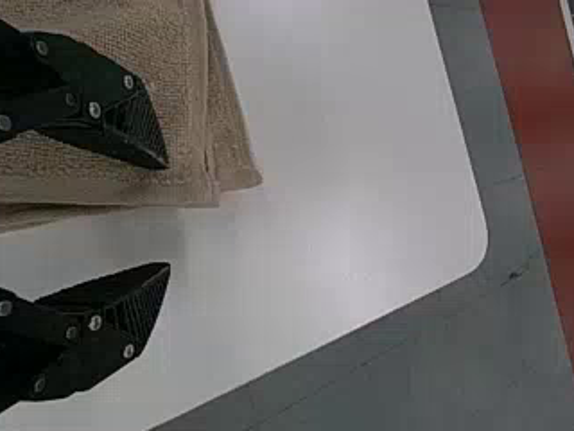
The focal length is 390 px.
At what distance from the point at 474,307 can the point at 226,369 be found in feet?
5.135

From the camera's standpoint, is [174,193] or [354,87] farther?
[354,87]

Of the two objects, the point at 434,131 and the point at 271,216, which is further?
the point at 434,131

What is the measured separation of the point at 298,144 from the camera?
0.933ft

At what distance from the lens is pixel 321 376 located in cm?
119.4

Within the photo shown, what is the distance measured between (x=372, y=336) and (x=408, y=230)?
41.90 inches

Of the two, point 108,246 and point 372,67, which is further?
point 372,67

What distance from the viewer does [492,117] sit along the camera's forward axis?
177.6cm

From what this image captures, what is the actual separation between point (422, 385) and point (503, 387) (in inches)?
19.06

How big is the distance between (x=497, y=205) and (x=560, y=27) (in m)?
1.373

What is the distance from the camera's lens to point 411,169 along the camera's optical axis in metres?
0.335

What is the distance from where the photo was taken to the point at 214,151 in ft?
0.795

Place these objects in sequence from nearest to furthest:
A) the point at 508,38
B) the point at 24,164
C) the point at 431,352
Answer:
1. the point at 24,164
2. the point at 431,352
3. the point at 508,38

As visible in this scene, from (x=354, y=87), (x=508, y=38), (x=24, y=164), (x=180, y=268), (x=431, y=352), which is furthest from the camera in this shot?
(x=508, y=38)

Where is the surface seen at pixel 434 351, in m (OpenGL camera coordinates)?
(0.551, -0.504, -1.420)

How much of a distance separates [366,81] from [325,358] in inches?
41.08

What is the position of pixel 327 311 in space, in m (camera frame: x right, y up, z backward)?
(0.029, -0.069, -0.278)

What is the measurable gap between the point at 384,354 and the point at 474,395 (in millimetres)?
506

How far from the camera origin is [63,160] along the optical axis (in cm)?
20.3

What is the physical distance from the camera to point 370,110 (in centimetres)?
32.1

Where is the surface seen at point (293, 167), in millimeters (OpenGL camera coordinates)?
(5, 34, -280)

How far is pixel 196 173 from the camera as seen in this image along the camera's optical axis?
23.1cm

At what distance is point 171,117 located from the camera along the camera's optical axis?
0.228 m
